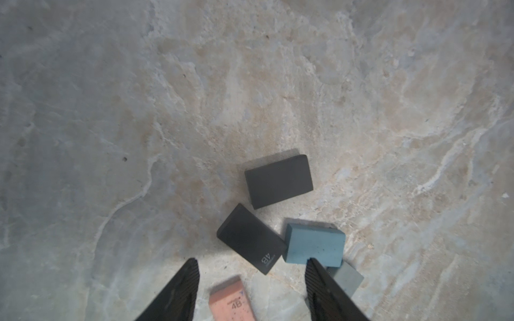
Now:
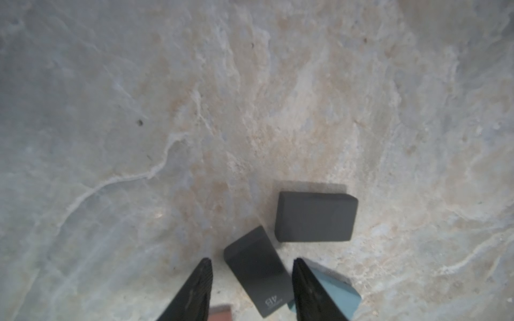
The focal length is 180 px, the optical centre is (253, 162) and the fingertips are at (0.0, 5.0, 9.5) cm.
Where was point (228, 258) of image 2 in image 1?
[220, 236]
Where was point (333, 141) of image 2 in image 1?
[272, 118]
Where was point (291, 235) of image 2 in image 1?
[262, 201]
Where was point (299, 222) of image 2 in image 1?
[264, 189]
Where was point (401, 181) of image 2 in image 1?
[343, 128]
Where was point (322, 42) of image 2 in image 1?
[235, 52]
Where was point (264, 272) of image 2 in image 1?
[251, 236]
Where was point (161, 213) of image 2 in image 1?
[160, 218]
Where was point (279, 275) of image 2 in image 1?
[265, 236]
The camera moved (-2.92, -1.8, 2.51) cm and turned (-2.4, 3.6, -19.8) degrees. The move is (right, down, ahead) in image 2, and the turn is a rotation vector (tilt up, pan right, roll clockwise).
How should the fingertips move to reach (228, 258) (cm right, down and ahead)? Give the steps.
Same point in image 1: (220, 236)
Lens distortion: small
With the camera's turn undone = (220, 236) rotated by (2.4, -3.6, 19.8) degrees = (187, 211)
Shift in y = 211 - 258 = -47 px
Pixels from centre = 211 - 162 = 49 px
Depth = (focal length × move down - pixels from centre × move ahead) / shift = (180 × (-1.8) - 49 × 2.51) / (-47) = (-324 - 122.99) / (-47) = -446.99 / (-47) = 9.5 cm
Right of the camera ≈ -1.3 cm
Down from the camera ≈ 4.7 cm
Offset = (right, down, depth) - fingertips = (-1.3, 4.7, 9.5) - (0.0, 5.0, 9.5) = (-1.3, -0.3, 0.0) cm
If I closed now, would that point be between the fingertips? yes
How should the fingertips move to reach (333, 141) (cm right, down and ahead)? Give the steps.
Same point in image 1: (272, 118)
Lens distortion: small
With the camera's turn undone = (272, 118) rotated by (2.4, -3.6, 19.8) degrees = (276, 118)
Shift in x = 276 - 333 = -57 px
Pixels from centre = 276 - 253 = 23 px
Depth = (focal length × move right - pixels from centre × move ahead) / shift = (180 × (-2.92) - 23 × 2.51) / (-57) = (-525.6 - 57.73) / (-57) = -583.33 / (-57) = 10.2 cm
Right of the camera = (x - centre x) × depth / focal length = (333 - 253) × 10.2 / 180 = 4.5 cm
Down from the camera = (y - centre y) × depth / focal length = (141 - 162) × 10.2 / 180 = -1.2 cm
Offset = (right, down, depth) - fingertips = (4.5, -1.2, 10.2) - (0.0, 5.0, 9.5) = (4.5, -6.2, 0.7) cm
If I closed now, would that point be between the fingertips? no
